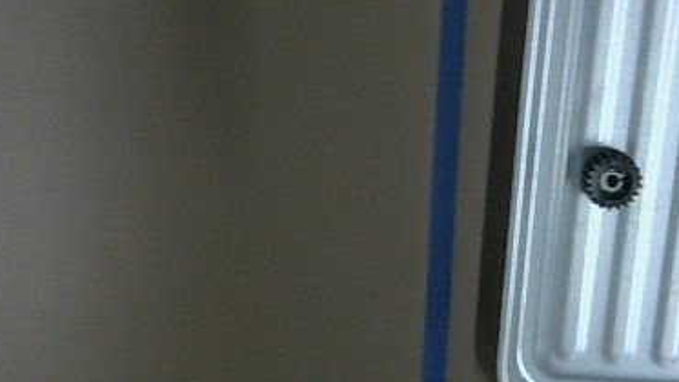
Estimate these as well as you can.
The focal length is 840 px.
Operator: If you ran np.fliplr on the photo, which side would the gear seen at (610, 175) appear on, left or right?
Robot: left
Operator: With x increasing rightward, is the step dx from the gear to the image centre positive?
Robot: no
